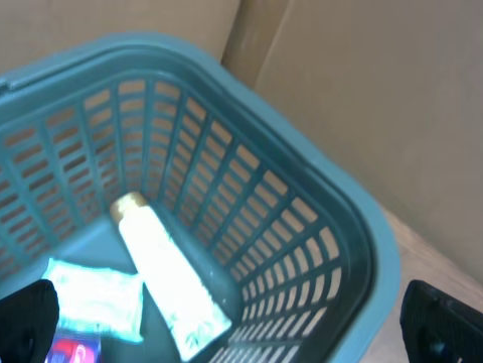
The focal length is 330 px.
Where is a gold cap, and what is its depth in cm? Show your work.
Pixel: (132, 201)
Opposite edges: (111, 215), (141, 196)
Span in pixels = √((141 - 111)² + (215 - 196)²) = 36 px
True span ≈ 4.7 cm
Distance from the camera = focal length · true span / span in pixels = 330 · 4.7 / 36 = 43.1 cm
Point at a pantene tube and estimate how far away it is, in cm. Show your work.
Pixel: (196, 319)
Opposite edges: (132, 192), (207, 343)
Span in pixels = √((207 - 132)² + (343 - 192)²) = 169 px
True span ≈ 21.1 cm
Distance from the camera = focal length · true span / span in pixels = 330 · 21.1 / 169 = 41.2 cm
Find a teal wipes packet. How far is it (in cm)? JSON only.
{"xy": [98, 291], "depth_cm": 38.5}
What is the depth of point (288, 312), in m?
0.299
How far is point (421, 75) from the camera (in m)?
0.472
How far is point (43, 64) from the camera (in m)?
0.249
